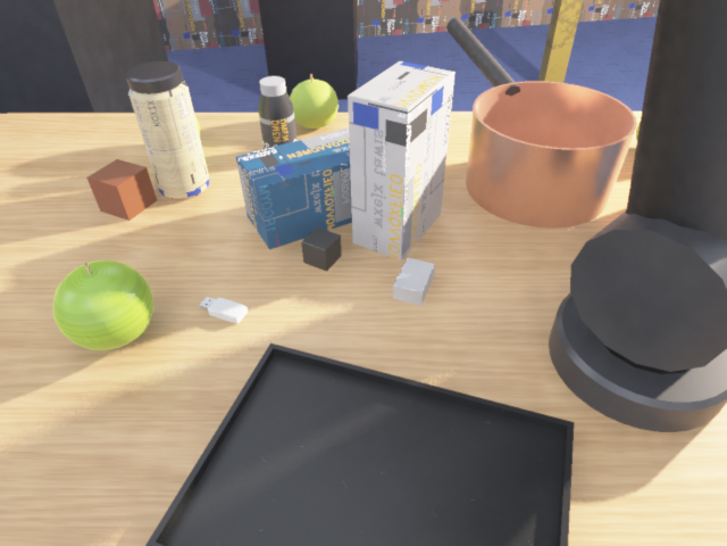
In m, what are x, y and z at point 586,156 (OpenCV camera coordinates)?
(0.217, -0.113, 0.516)

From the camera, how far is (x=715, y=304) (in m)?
0.30

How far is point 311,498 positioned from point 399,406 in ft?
0.31

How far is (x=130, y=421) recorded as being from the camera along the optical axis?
0.40 meters

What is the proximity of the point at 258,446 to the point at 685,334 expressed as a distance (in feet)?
0.95

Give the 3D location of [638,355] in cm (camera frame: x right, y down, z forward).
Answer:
(18.6, 5.6, 35.8)

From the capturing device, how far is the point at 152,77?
1.749ft

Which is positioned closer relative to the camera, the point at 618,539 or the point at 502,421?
the point at 618,539

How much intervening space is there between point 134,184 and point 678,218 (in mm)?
523

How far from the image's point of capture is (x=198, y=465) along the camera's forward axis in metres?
0.36

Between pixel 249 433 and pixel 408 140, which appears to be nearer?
pixel 249 433

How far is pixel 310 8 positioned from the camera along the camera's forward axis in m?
2.53

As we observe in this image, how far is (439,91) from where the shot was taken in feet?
1.55

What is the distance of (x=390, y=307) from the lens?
1.596ft

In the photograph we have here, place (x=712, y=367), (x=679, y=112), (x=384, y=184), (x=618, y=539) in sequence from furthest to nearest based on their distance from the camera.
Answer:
1. (x=384, y=184)
2. (x=712, y=367)
3. (x=618, y=539)
4. (x=679, y=112)

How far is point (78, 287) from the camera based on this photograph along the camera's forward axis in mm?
412

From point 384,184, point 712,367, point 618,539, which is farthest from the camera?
point 384,184

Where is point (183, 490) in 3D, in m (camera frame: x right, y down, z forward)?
(-0.118, 0.142, 0.346)

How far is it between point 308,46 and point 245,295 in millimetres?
2442

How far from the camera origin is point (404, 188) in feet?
1.57

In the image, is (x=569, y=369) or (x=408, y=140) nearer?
(x=569, y=369)

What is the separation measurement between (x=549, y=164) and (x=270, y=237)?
0.945 feet

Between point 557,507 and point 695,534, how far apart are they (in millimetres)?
85
